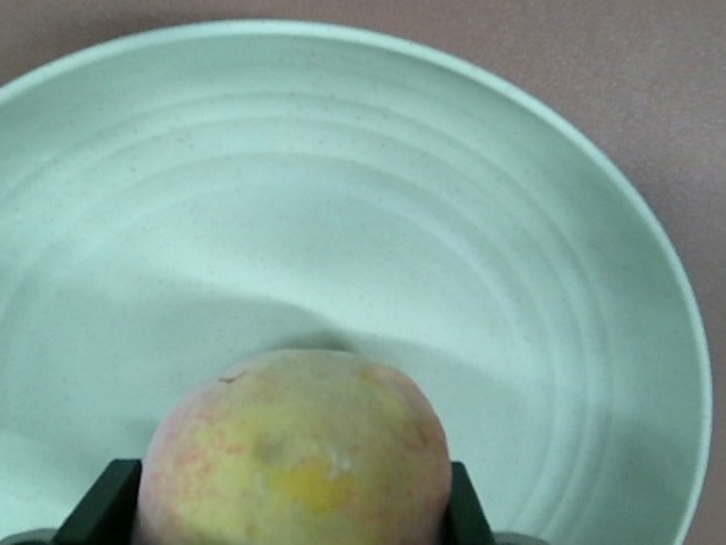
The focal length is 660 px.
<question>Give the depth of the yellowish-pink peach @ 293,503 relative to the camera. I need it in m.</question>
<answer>~0.117 m.</answer>
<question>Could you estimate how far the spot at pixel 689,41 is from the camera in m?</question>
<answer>~0.165 m.</answer>
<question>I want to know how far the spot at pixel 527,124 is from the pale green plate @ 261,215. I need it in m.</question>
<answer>~0.066 m.</answer>
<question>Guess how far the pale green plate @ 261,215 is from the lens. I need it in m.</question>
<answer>~0.160 m.</answer>
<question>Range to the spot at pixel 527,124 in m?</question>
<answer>~0.150 m.</answer>
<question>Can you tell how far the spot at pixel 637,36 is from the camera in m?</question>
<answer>~0.163 m.</answer>
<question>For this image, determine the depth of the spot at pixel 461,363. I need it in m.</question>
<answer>~0.180 m.</answer>
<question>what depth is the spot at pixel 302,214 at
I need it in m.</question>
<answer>~0.161 m.</answer>
